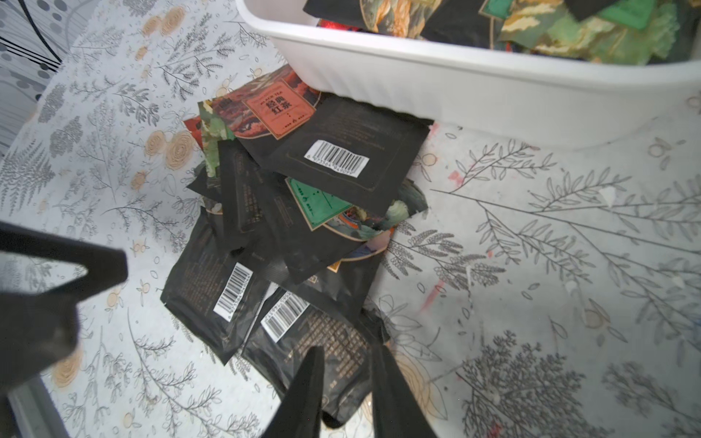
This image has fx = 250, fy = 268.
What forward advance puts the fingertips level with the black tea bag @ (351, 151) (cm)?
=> 8.6
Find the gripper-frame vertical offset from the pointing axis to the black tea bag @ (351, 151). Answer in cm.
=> up 5.6
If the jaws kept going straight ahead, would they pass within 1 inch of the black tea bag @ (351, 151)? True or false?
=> false
